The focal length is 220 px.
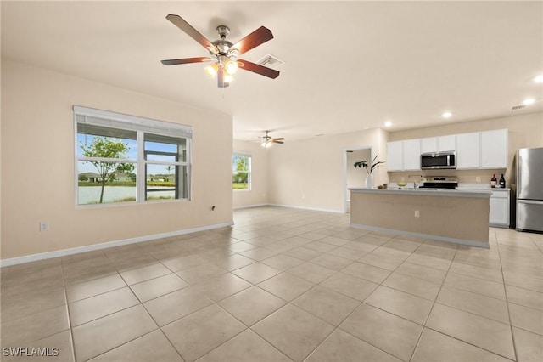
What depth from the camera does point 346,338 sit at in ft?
5.02

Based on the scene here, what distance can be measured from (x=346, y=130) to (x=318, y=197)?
248 centimetres

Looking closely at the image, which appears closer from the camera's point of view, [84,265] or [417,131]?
[84,265]

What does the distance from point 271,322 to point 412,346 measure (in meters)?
0.98

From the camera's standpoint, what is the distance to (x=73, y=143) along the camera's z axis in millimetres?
3279

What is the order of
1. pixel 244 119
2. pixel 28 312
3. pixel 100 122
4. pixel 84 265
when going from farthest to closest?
pixel 244 119 → pixel 100 122 → pixel 84 265 → pixel 28 312

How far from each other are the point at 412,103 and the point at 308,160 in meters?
4.14

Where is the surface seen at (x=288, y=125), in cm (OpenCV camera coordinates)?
(49, -157, 615)

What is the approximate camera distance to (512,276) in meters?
2.46

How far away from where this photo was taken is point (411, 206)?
4273mm

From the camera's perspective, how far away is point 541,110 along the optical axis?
4.75m

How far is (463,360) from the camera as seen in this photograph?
1.34 meters

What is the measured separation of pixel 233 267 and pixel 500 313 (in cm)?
256

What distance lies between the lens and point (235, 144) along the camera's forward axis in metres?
8.20

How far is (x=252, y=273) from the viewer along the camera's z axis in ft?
8.45

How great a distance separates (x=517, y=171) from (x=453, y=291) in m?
4.50

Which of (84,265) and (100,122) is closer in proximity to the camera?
(84,265)

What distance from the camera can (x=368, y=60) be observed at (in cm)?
282

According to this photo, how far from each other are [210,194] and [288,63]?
319cm

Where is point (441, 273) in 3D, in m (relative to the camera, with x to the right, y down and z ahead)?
(2.01, 1.09, 2.57)

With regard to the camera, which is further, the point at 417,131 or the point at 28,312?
the point at 417,131

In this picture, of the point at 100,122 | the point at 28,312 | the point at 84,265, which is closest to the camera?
the point at 28,312

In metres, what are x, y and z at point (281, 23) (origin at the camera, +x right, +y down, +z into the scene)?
(0.10, -1.56, 2.15)
